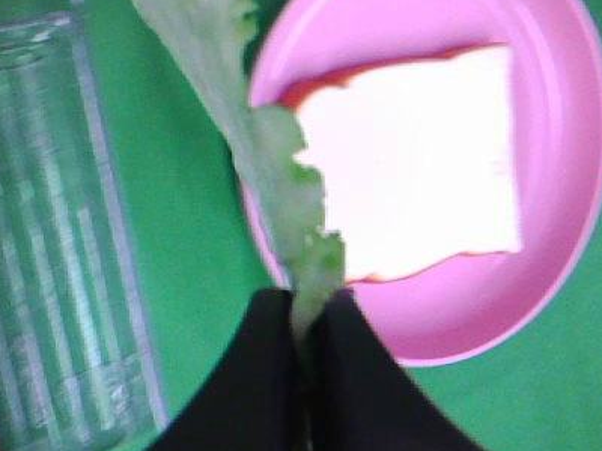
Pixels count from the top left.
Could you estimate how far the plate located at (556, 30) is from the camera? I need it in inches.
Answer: 15.1
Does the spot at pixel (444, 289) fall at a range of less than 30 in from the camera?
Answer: yes
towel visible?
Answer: no
